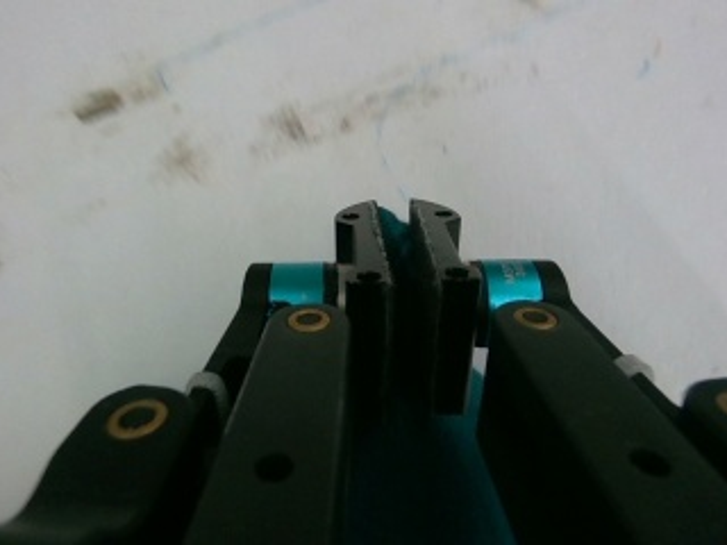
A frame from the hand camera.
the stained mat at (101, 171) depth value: 160 mm
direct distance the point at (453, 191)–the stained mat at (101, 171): 114 mm
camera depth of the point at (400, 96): 162 mm
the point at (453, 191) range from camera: 146 mm
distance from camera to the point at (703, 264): 131 mm
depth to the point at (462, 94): 160 mm
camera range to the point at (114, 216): 152 mm
